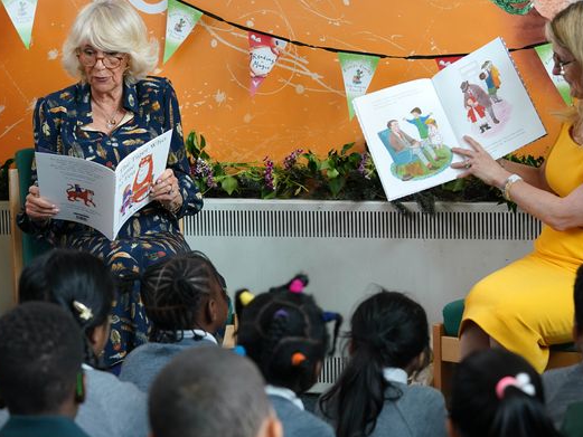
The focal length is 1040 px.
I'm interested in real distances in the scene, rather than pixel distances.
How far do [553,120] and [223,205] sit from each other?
1128mm

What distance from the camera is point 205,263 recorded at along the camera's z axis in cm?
236

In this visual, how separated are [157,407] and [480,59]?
72.8 inches

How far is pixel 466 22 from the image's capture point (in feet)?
11.4

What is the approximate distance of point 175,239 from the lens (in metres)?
3.10

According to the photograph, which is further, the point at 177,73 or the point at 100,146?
the point at 177,73

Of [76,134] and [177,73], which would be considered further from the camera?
[177,73]

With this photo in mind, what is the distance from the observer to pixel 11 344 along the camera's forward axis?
1.56 metres

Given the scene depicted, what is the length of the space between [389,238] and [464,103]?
669 millimetres

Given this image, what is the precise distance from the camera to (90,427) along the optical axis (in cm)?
185

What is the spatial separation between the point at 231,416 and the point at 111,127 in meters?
1.97

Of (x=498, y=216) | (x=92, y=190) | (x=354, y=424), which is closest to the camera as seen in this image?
(x=354, y=424)

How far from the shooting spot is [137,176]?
9.48 feet

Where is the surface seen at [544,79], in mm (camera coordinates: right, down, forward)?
(828, -455, 3447)

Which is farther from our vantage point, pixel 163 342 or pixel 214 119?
pixel 214 119

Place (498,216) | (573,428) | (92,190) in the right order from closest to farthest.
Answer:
1. (573,428)
2. (92,190)
3. (498,216)

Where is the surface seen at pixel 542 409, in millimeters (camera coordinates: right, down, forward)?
(379, 289, 1588)

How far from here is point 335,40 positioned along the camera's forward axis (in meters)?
3.59

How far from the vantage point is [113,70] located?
315cm

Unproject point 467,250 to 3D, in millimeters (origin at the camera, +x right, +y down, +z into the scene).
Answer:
(571, 106, 3410)

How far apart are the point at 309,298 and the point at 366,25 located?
5.75 ft

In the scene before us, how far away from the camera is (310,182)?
3.57 m

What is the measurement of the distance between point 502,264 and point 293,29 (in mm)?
1073
